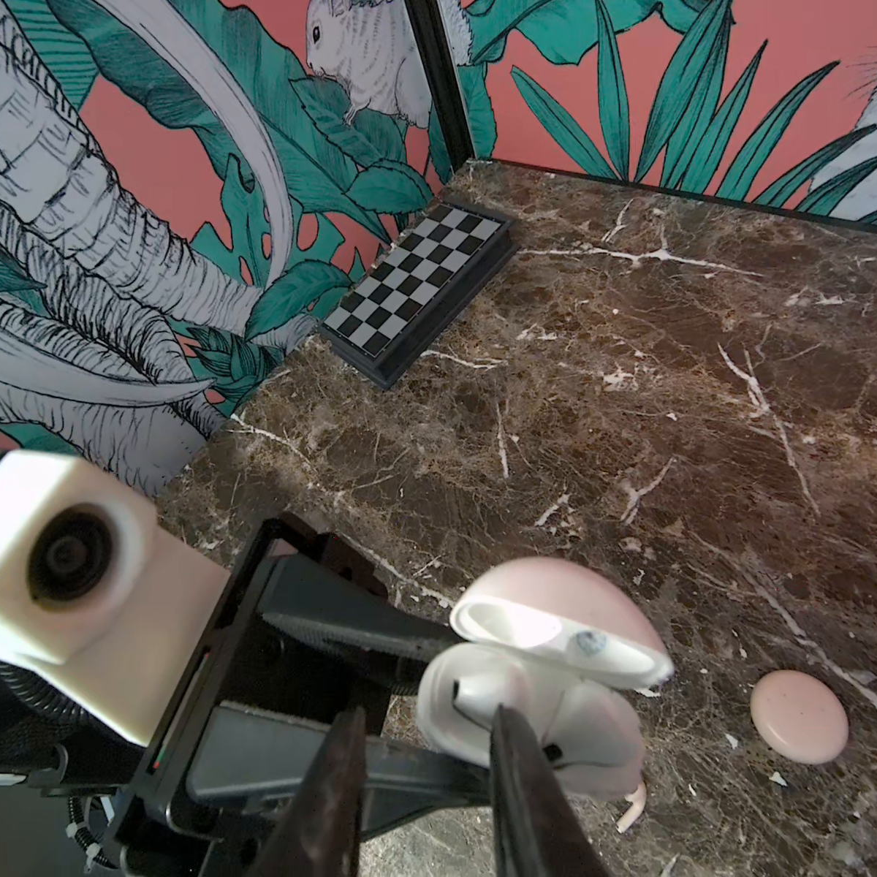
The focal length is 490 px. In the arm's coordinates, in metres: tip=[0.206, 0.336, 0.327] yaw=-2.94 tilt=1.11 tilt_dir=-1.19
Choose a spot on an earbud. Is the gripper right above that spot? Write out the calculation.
Earbud: pixel (478, 688)
Going straight down, the gripper lands at: (434, 743)
Gap right in the image ≈ 0.011 m
Gap up in the image ≈ 0.008 m
Image right, in the arm's axes = (cos(yaw), sin(yaw)) = (cos(-2.94), sin(-2.94)) = (-0.980, -0.200)
Image up, in the arm's axes = (-sin(yaw), cos(yaw)) = (0.200, -0.980)
Move = gap right × image right + gap up × image up = 0.011 × (-0.980, -0.200) + 0.008 × (0.200, -0.980) = (-0.009, -0.010) m
New position = tip + move = (0.206, 0.336) + (-0.009, -0.010) = (0.197, 0.326) m
Distance to move = √((-0.009)² + (-0.010)²) = 0.013 m
Lined up (within 0.02 m)? 0.013 < 0.02, so yes
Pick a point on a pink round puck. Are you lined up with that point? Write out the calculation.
Pink round puck: pixel (799, 717)
Going straight down, the gripper lands at: (434, 743)
Gap right in the image ≈ 0.145 m
Gap up in the image ≈ 0.037 m
Image right, in the arm's axes = (cos(yaw), sin(yaw)) = (cos(-2.94), sin(-2.94)) = (-0.980, -0.200)
Image up, in the arm's axes = (-sin(yaw), cos(yaw)) = (0.200, -0.980)
Move = gap right × image right + gap up × image up = 0.145 × (-0.980, -0.200) + 0.037 × (0.200, -0.980) = (-0.135, -0.065) m
New position = tip + move = (0.206, 0.336) + (-0.135, -0.065) = (0.071, 0.271) m
Distance to move = √((-0.135)² + (-0.065)²) = 0.150 m
Lined up (within 0.02 m)? 0.150 ≥ 0.02, so no
